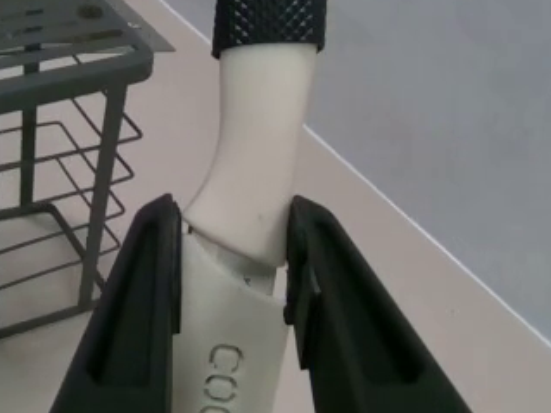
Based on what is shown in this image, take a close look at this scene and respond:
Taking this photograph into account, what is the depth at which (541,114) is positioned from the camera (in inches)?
21.82

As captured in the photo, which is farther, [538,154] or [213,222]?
[538,154]

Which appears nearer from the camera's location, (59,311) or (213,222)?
(213,222)

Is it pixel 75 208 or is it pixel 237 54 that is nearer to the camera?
pixel 237 54

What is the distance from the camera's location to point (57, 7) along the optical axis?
10.90 inches

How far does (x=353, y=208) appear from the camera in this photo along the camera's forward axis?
2.106ft

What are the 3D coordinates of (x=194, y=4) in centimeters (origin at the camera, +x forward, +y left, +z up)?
(80.6, 11.7, 28.7)

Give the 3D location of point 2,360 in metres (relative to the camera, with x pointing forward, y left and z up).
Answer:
(0.343, 0.178, -0.100)

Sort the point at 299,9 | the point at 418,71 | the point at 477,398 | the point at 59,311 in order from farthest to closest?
the point at 418,71 > the point at 477,398 > the point at 59,311 > the point at 299,9

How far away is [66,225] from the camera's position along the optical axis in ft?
1.437

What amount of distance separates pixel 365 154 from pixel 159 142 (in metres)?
0.257

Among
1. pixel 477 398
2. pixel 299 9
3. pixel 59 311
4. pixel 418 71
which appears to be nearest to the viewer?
pixel 299 9

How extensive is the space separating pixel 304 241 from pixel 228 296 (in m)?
0.020

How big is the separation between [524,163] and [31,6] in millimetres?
471

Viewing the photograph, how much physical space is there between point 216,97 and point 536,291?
40.1 cm

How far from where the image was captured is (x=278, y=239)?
117 millimetres

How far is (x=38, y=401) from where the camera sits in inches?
13.17

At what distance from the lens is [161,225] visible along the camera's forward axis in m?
0.106

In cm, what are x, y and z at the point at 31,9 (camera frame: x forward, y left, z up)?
(26.9, 12.0, 9.8)

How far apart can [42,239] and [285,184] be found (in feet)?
1.157

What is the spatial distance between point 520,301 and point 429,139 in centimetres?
19.2

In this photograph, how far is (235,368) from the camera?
11.7 cm

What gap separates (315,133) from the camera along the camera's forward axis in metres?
0.740
